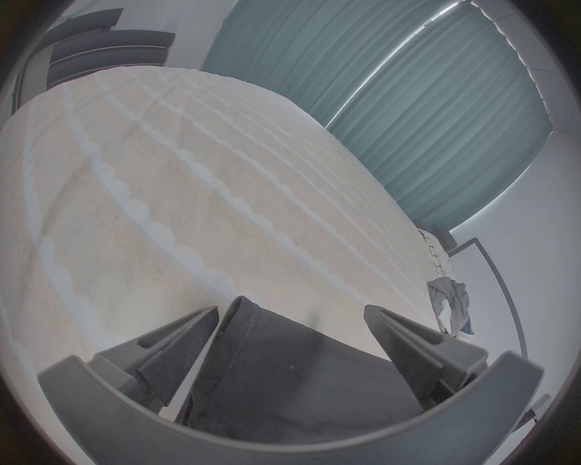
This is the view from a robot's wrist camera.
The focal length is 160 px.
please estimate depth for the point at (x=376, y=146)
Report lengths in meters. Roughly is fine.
1.16 m.
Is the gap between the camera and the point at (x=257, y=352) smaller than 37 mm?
No.
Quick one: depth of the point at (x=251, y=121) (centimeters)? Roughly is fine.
30 cm.
